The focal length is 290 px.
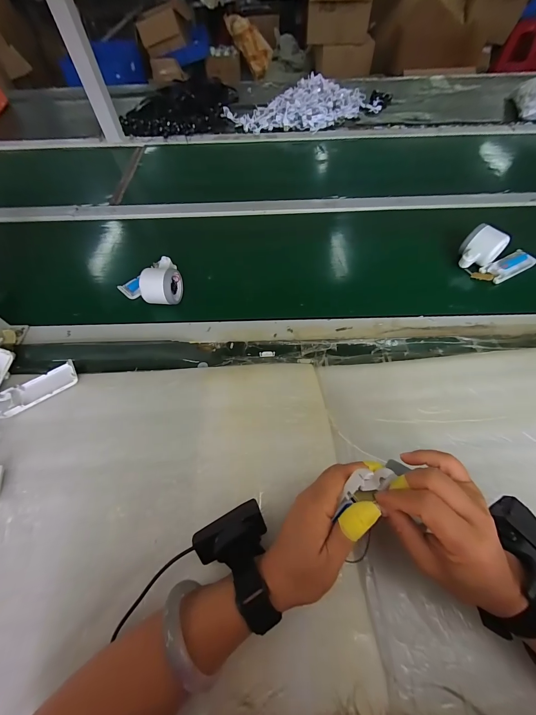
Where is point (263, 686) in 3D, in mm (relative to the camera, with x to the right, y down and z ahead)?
(-4, 286, 251)

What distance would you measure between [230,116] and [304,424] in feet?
3.24

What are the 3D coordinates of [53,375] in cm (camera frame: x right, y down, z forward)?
(-30.7, 2.6, 41.3)

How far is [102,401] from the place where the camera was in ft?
1.24

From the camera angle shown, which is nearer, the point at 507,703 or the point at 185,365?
the point at 507,703

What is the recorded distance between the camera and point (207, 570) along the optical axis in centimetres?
29.7

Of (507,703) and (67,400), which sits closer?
(507,703)

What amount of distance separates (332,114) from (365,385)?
0.85 metres

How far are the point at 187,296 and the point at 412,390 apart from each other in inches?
15.51

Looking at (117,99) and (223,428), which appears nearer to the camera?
(223,428)

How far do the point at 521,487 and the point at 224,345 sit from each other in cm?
41.9

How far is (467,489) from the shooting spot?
24.6 cm

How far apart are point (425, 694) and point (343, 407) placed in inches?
10.51

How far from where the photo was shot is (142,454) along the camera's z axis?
34.8 centimetres

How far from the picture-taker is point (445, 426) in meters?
0.38

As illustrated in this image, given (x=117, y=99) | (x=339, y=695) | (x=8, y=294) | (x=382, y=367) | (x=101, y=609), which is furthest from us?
(x=117, y=99)

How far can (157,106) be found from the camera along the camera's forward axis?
0.90m

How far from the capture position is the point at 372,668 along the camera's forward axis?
257 mm

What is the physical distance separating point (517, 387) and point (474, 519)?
265 mm

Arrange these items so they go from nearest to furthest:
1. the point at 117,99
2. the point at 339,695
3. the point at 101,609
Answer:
the point at 339,695
the point at 101,609
the point at 117,99

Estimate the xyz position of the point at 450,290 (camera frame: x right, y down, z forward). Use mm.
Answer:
(350, -128, 553)

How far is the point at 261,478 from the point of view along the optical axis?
336 mm

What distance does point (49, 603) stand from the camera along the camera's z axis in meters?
0.28
